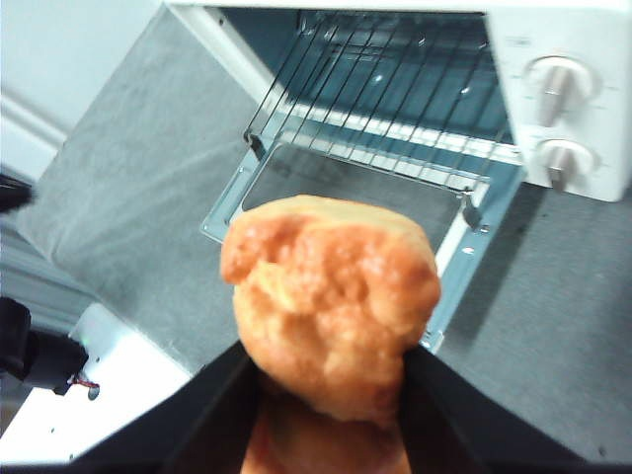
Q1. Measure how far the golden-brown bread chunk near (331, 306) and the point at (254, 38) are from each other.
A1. 0.413 m

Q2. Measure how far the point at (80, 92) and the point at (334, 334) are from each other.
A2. 1.607 m

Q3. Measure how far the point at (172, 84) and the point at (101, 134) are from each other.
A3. 0.158 m

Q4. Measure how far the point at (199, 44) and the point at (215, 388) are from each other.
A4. 0.749 m

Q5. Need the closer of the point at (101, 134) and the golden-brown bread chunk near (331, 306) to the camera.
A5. the golden-brown bread chunk near (331, 306)

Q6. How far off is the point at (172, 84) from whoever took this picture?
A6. 0.717 m

